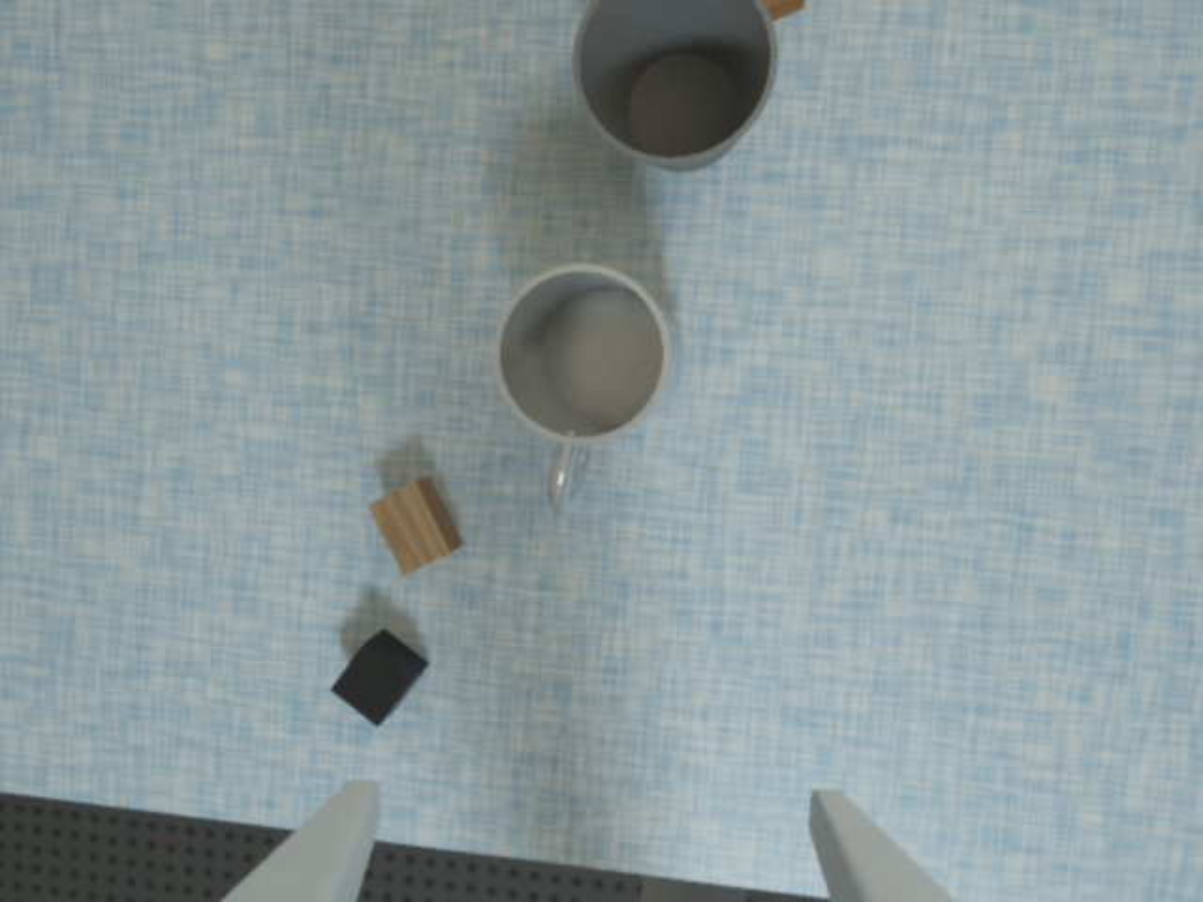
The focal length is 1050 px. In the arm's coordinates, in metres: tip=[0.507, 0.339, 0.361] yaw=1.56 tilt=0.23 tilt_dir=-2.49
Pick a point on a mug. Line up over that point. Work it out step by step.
Mug: at (583, 365)
Where the gripper would land: (693, 500)
Gap right in the image ≈ -0.058 m
Gap up in the image ≈ 0.066 m
Image right, in the arm's axes = (cos(yaw), sin(yaw)) = (cos(1.56), sin(1.56)) = (0.011, 1.000)
Image up, in the arm's axes = (-sin(yaw), cos(yaw)) = (-1.000, 0.011)
Move = gap right × image right + gap up × image up = -0.058 × (0.011, 1.000) + 0.066 × (-1.000, 0.011) = (-0.067, -0.057) m
Target = tip + move = (0.507, 0.339) + (-0.067, -0.057) = (0.440, 0.282) m
Distance to move = √((-0.067)² + (-0.057)²) = 0.088 m
Lined up before moving (within 0.02 m)? 0.088 ≥ 0.02, so no
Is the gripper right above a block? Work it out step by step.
Block: at (416, 525)
Where the gripper would land: (693, 500)
Gap right in the image ≈ -0.136 m
Gap up in the image ≈ -0.015 m
Image right, in the arm's axes = (cos(yaw), sin(yaw)) = (cos(1.56), sin(1.56)) = (0.011, 1.000)
Image up, in the arm's axes = (-sin(yaw), cos(yaw)) = (-1.000, 0.011)
Move = gap right × image right + gap up × image up = -0.136 × (0.011, 1.000) + (-0.015) × (-1.000, 0.011) = (0.014, -0.136) m
Target = tip + move = (0.507, 0.339) + (0.014, -0.136) = (0.521, 0.203) m
Distance to move = √(0.014² + (-0.136)²) = 0.137 m
Lined up (within 0.02 m)? 0.137 ≥ 0.02, so no
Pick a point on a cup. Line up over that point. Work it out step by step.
Cup: at (675, 76)
Where the gripper would land: (693, 500)
Gap right in the image ≈ -0.016 m
Gap up in the image ≈ 0.208 m
Image right, in the arm's axes = (cos(yaw), sin(yaw)) = (cos(1.56), sin(1.56)) = (0.011, 1.000)
Image up, in the arm's axes = (-sin(yaw), cos(yaw)) = (-1.000, 0.011)
Move = gap right × image right + gap up × image up = -0.016 × (0.011, 1.000) + 0.208 × (-1.000, 0.011) = (-0.208, -0.014) m
Target = tip + move = (0.507, 0.339) + (-0.208, -0.014) = (0.299, 0.325) m
Distance to move = √((-0.208)² + (-0.014)²) = 0.208 m
Lined up before moving (within 0.02 m)? 0.208 ≥ 0.02, so no
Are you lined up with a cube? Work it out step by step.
Cube: at (380, 677)
Where the gripper would land: (693, 500)
Gap right in the image ≈ -0.152 m
Gap up in the image ≈ -0.093 m
Image right, in the arm's axes = (cos(yaw), sin(yaw)) = (cos(1.56), sin(1.56)) = (0.011, 1.000)
Image up, in the arm's axes = (-sin(yaw), cos(yaw)) = (-1.000, 0.011)
Move = gap right × image right + gap up × image up = -0.152 × (0.011, 1.000) + (-0.093) × (-1.000, 0.011) = (0.091, -0.153) m
Target = tip + move = (0.507, 0.339) + (0.091, -0.153) = (0.598, 0.186) m
Distance to move = √(0.091² + (-0.153)²) = 0.178 m
Lined up (within 0.02 m)? 0.178 ≥ 0.02, so no
